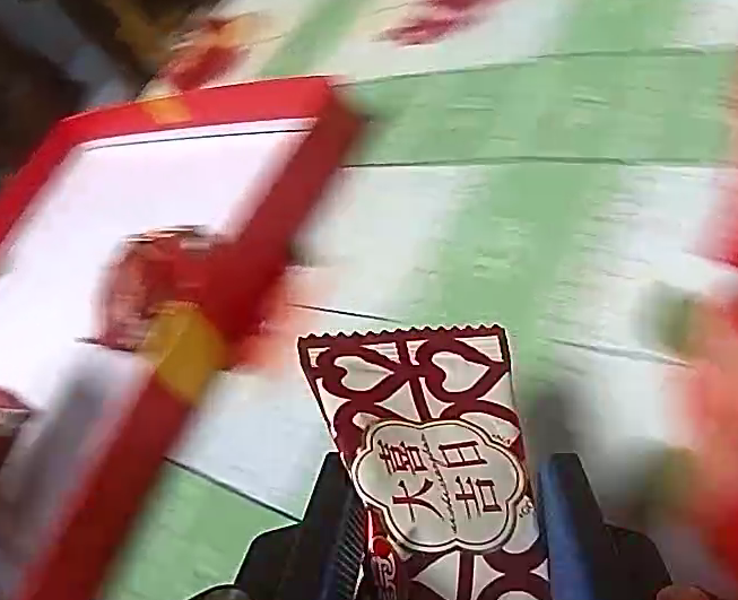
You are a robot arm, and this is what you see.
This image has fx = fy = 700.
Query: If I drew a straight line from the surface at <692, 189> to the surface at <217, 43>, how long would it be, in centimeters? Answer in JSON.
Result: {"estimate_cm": 38.3}
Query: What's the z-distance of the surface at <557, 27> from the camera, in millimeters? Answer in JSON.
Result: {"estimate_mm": 266}
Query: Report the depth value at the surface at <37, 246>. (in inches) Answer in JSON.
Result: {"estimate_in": 15.1}
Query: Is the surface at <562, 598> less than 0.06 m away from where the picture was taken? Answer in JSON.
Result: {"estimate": false}
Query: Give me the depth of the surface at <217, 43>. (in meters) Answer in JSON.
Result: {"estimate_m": 0.469}
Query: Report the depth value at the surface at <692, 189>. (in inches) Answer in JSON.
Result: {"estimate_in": 7.2}
